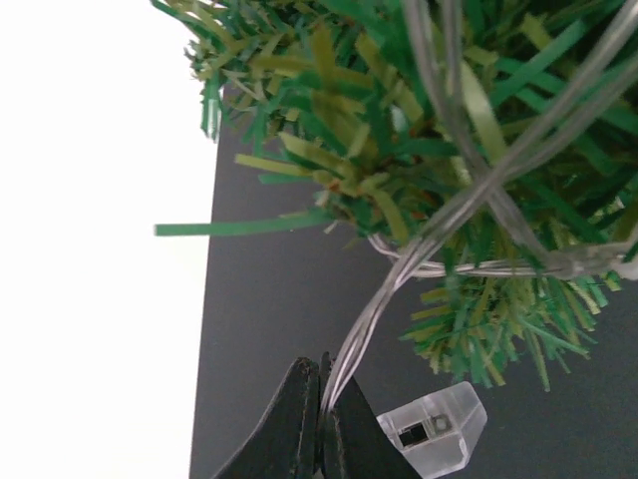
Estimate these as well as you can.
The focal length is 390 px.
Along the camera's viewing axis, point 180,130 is 0.519 m out.
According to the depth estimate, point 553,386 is 0.238 m from the camera.
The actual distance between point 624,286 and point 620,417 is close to 0.072 m.
